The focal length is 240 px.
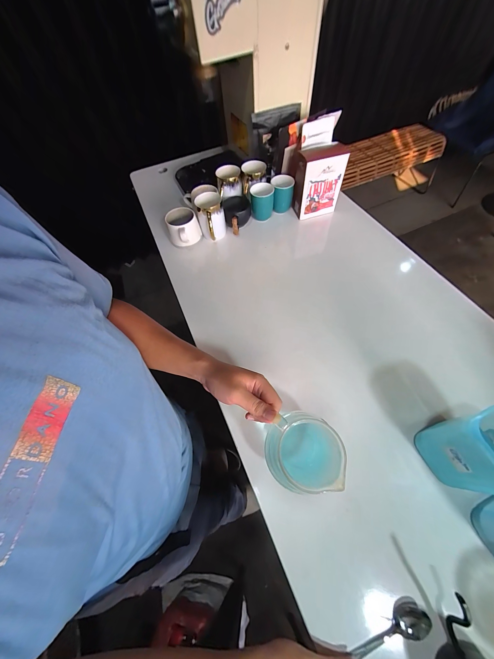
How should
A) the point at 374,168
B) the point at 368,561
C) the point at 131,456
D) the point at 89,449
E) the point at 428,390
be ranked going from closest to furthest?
the point at 89,449 < the point at 131,456 < the point at 368,561 < the point at 428,390 < the point at 374,168

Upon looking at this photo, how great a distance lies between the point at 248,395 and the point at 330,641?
1.069ft

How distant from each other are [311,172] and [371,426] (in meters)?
0.594

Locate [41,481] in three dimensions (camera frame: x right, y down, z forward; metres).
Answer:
(-0.137, 0.101, 0.159)

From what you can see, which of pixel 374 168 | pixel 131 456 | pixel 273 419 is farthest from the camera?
pixel 374 168

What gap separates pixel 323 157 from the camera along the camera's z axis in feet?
1.900

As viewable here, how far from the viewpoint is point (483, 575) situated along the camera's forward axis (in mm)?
322

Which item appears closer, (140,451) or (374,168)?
(140,451)

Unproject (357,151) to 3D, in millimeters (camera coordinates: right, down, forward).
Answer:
(832, -1345, 1804)

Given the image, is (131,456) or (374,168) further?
(374,168)

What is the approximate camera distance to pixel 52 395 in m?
0.172

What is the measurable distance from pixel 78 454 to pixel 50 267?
0.513 ft

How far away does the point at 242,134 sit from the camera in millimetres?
735

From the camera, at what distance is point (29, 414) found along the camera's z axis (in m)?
0.158

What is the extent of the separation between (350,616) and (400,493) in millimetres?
170

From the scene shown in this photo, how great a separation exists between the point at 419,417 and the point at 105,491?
18.79 inches

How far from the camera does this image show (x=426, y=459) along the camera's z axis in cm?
37.5

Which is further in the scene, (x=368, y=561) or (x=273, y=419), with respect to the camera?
(x=368, y=561)

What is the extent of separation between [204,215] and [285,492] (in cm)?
63.1

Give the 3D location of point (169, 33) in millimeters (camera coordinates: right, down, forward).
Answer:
(-178, -681, 550)

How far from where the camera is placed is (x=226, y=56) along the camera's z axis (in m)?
0.486

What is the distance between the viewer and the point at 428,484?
37.3cm

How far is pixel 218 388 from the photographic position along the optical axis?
0.314 meters
